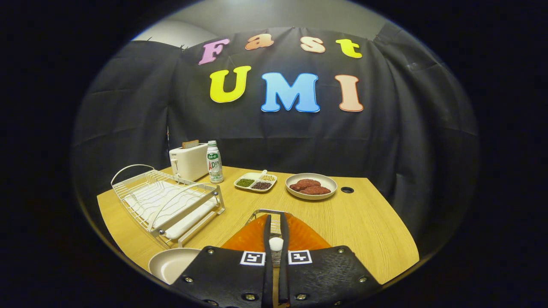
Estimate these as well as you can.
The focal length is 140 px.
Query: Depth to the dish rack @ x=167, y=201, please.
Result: 0.355 m
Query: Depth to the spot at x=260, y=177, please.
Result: 0.618 m
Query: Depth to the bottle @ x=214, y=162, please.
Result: 0.540 m
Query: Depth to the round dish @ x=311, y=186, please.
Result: 0.516 m
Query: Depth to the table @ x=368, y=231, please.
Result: 0.258 m
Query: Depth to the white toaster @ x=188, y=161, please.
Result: 0.509 m
